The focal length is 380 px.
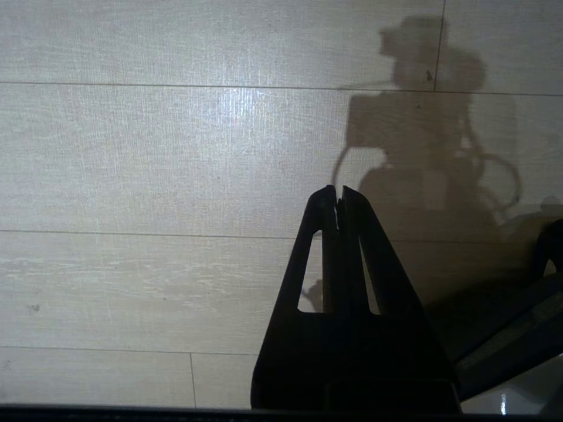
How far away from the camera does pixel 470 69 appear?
1.439 feet

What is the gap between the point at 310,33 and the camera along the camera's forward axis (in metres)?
0.44

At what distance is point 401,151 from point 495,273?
22.6cm

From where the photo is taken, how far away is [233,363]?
59.8 centimetres

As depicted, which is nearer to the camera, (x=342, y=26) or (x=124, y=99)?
(x=342, y=26)

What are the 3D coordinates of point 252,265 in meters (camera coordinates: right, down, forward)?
(-0.039, 0.077, 0.540)

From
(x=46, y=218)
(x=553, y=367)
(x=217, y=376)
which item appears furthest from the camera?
(x=217, y=376)

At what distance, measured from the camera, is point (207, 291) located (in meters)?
0.56

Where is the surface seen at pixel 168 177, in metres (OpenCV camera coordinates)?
(-0.146, -0.044, 0.508)

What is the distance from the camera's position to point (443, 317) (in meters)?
0.54

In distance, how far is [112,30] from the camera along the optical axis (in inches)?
18.00

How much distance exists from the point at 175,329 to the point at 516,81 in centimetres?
57.1

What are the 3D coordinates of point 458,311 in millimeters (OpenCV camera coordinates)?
(256, 145, 533)

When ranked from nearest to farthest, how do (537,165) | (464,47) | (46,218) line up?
(464,47) < (537,165) < (46,218)

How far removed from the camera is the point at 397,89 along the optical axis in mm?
452

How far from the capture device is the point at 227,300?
1.842ft

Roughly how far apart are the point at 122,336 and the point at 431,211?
0.49 metres

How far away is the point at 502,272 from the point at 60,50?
0.64 m

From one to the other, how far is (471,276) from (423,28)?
0.33 metres

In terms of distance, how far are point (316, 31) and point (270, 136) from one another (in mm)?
132

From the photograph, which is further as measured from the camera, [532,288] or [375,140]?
[375,140]

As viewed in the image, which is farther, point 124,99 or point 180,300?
point 180,300

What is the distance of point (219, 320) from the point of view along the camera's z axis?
1.879 ft
